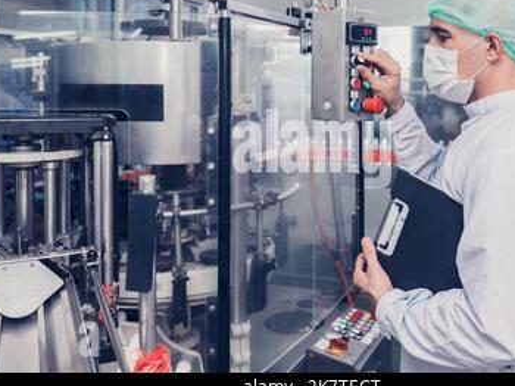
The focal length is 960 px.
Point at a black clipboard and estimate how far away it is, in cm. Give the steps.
Position in the image: (420, 236)
Edge pixels: (412, 176), (425, 288)
Apparent size = √((425 − 412)² + (288 − 176)²) = 113 px
True size ≈ 27.0 cm
Distance from the camera = focal length × true size ÷ apparent size = 960 × 27.0 ÷ 113 = 229.4 cm
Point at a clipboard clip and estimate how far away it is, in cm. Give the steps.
Position in the image: (392, 227)
Edge pixels: (383, 254), (400, 201)
Apparent size = √((400 − 383)² + (254 − 201)²) = 56 px
True size ≈ 13.8 cm
Distance from the camera = focal length × true size ÷ apparent size = 960 × 13.8 ÷ 56 = 236.6 cm
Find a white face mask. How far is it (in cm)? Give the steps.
Position in the image: (448, 74)
Edge pixels: (428, 44), (467, 102)
Apparent size = √((467 − 428)² + (102 − 44)²) = 70 px
True size ≈ 16.9 cm
Distance from the camera = focal length × true size ÷ apparent size = 960 × 16.9 ÷ 70 = 231.8 cm
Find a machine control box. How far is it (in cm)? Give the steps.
Position in the image: (343, 67)
Edge pixels: (340, 9), (345, 120)
Apparent size = √((345 − 340)² + (120 − 9)²) = 111 px
True size ≈ 27.8 cm
Distance from the camera = focal length × true size ÷ apparent size = 960 × 27.8 ÷ 111 = 240.4 cm
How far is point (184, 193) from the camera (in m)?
2.659
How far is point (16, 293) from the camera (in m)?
2.223
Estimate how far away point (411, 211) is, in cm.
231.4
